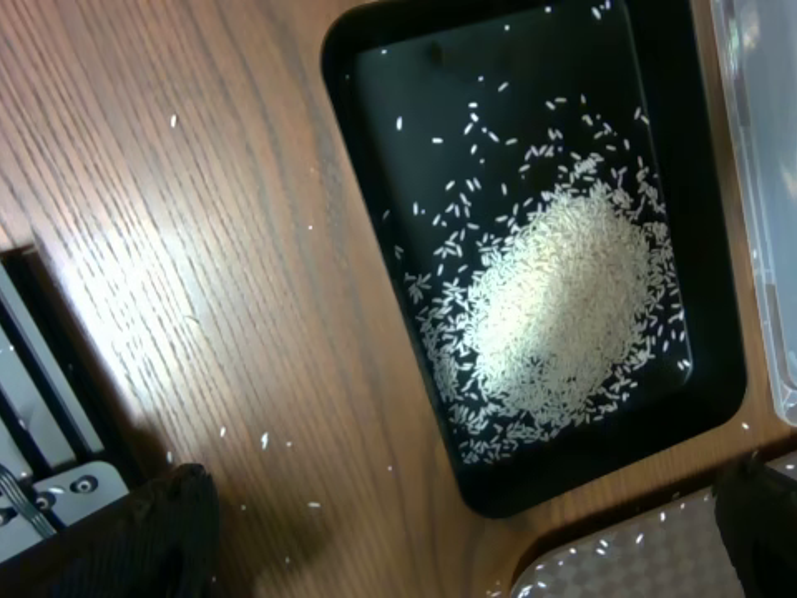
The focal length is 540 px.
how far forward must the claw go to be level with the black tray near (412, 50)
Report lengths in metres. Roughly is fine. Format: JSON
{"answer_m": 0.24}

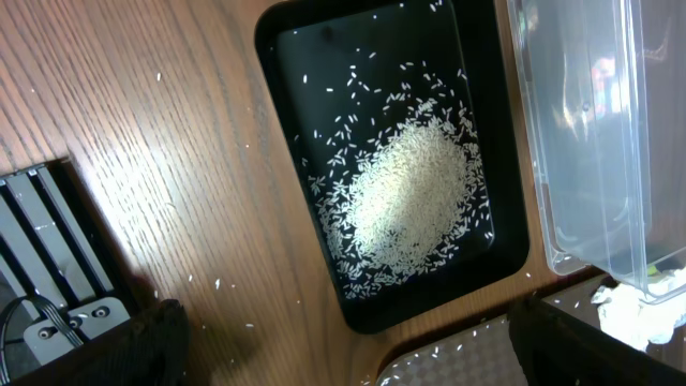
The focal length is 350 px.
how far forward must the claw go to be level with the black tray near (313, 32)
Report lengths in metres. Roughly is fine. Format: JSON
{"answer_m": 0.24}

